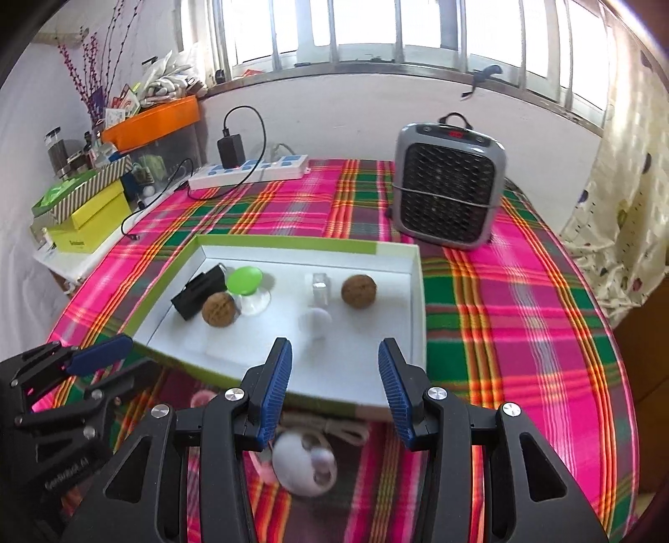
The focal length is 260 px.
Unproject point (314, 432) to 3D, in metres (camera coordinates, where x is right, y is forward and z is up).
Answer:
(-0.011, 0.135, -0.091)

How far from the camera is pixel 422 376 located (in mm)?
87

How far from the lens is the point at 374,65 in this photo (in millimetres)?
386

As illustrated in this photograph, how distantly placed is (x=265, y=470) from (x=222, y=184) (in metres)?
0.49

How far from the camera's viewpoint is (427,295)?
0.23 metres

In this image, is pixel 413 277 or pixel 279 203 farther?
pixel 279 203

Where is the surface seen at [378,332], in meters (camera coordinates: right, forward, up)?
(0.036, 0.199, -0.041)

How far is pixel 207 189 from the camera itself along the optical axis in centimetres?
46.0

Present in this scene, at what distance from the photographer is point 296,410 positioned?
151mm

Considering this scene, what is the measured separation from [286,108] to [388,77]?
0.24 m

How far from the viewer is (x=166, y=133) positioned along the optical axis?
42.0cm

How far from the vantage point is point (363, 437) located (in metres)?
0.14

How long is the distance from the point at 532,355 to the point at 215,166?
626mm

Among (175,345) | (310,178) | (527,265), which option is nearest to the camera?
(175,345)

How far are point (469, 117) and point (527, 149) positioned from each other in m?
0.16

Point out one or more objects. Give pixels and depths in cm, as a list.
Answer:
- white rounded gadget [306, 461]: 11.5 cm

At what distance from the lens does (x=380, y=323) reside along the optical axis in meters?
0.21

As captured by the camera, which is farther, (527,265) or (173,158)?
(173,158)
